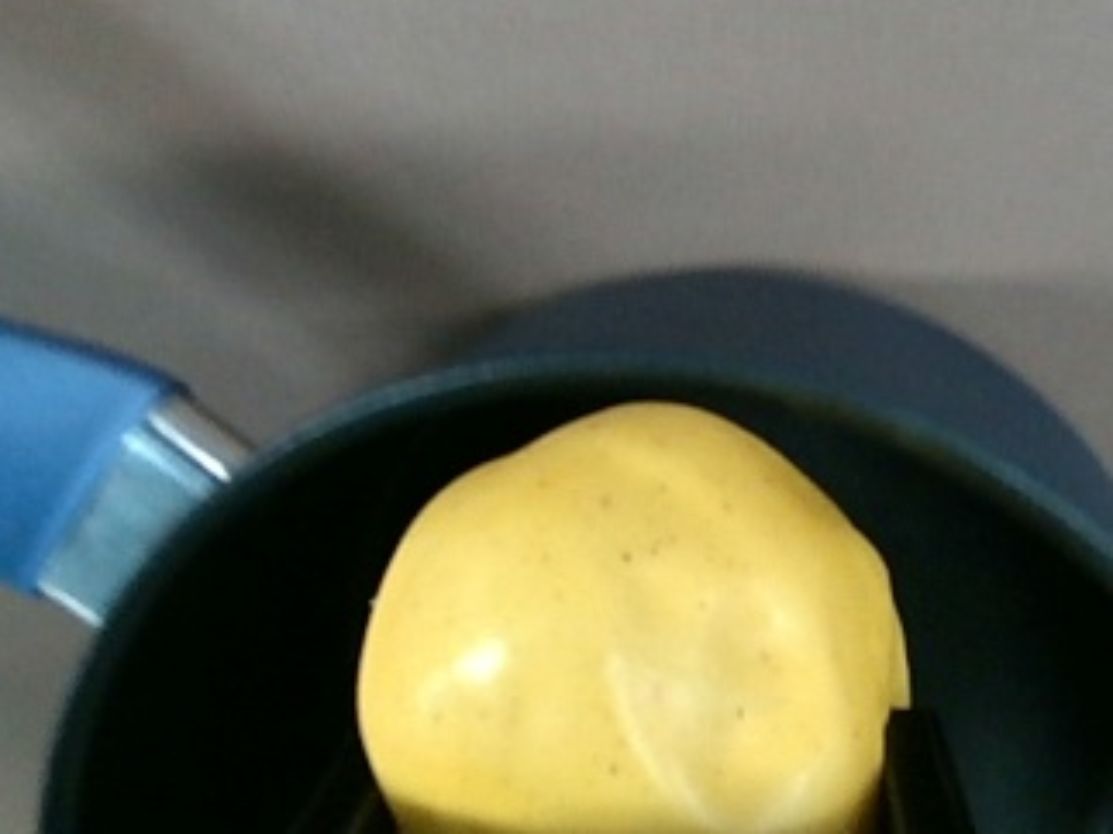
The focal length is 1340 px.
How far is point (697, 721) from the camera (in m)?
0.125
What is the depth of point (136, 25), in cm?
23.9
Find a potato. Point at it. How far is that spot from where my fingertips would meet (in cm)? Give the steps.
Where the fingertips would meet: at (647, 773), depth ≈ 16.4 cm
Potato: at (632, 663), depth ≈ 12.5 cm
Ahead = object depth - fingertip depth = 12.5 - 16.4 = -3.9 cm
Right of the fingertips ≈ 0.1 cm
Down from the fingertips ≈ -2.5 cm
Distance = √(ahead² + right² + down²) = √((-3.9)² + 0.1² + (-2.5)²) = 4.6 cm
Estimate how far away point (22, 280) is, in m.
0.253
